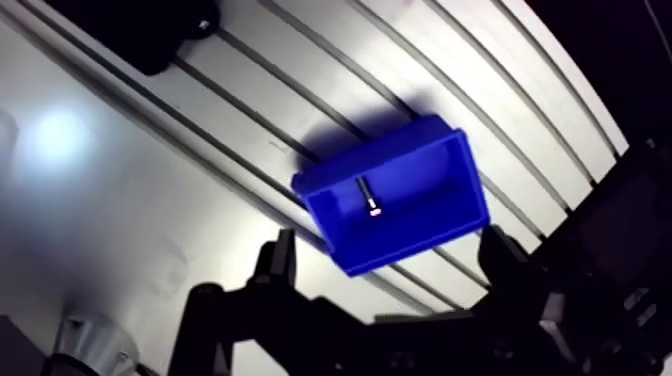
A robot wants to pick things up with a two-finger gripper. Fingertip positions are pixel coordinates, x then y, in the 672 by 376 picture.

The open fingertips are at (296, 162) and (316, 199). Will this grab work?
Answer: No

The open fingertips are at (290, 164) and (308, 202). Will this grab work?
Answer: No

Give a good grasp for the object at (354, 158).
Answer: [[364, 134], [380, 174]]

